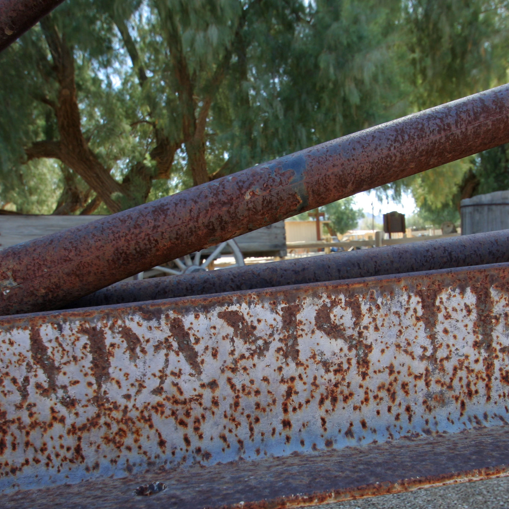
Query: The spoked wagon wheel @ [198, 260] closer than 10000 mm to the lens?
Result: yes
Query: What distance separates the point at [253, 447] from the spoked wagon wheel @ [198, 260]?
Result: 3780 mm
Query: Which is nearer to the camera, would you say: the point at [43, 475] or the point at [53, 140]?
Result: the point at [43, 475]
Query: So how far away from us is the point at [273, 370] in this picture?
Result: 990 mm
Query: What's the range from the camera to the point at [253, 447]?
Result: 992 mm
